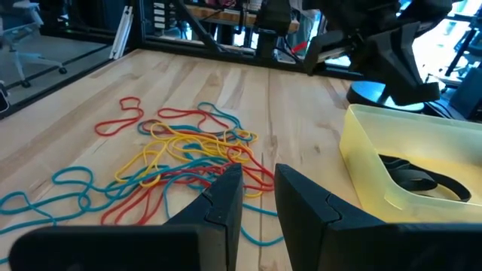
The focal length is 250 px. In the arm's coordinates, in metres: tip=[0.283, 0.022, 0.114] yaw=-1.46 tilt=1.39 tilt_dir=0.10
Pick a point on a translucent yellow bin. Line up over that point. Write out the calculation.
Translucent yellow bin: pixel (437, 142)
Where the gripper would land: below the picture
Gap right in the picture ≈ 0.309 m
Gap up in the picture ≈ 0.238 m
Picture right, in the arm's axes = (cos(yaw), sin(yaw)) = (cos(-1.46), sin(-1.46)) = (0.111, -0.994)
Picture up, in the arm's axes = (-sin(yaw), cos(yaw)) = (0.994, 0.111)
Move = gap right * picture right + gap up * picture up = 0.309 * (0.111, -0.994) + 0.238 * (0.994, 0.111) = (0.271, -0.281) m
New position = tip + move = (0.283, 0.022) + (0.271, -0.281) = (0.554, -0.259) m
Distance to move = sqrt(0.271^2 + (-0.281)^2) = 0.390 m
Lined up before the move (within 0.02 m)? 0.390 >= 0.02, so no
